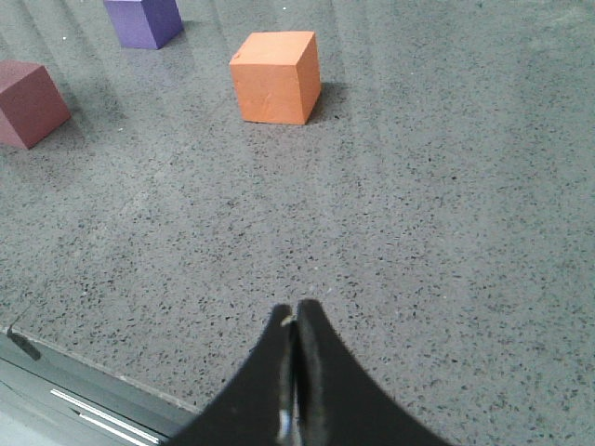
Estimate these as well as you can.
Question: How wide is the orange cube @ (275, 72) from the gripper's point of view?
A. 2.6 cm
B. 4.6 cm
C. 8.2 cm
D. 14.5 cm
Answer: C

